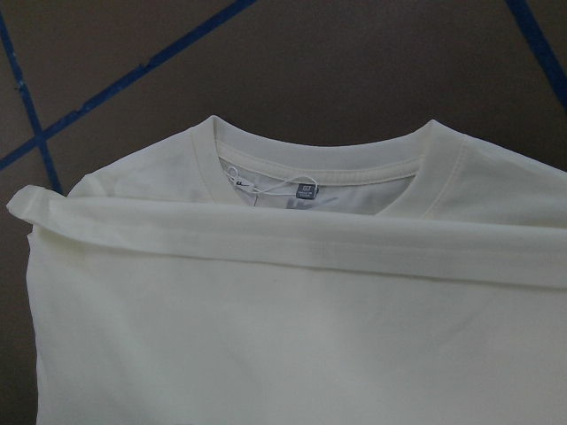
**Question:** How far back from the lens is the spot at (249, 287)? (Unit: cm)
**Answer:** 31.2 centimeters

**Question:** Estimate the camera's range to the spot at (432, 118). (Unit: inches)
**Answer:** 10.9 inches

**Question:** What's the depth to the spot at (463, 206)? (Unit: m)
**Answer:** 0.267 meters

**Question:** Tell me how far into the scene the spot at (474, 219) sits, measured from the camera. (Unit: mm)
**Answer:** 264 millimeters

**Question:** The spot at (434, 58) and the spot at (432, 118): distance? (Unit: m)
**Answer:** 0.040 meters

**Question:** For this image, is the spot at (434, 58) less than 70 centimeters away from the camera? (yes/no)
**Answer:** yes

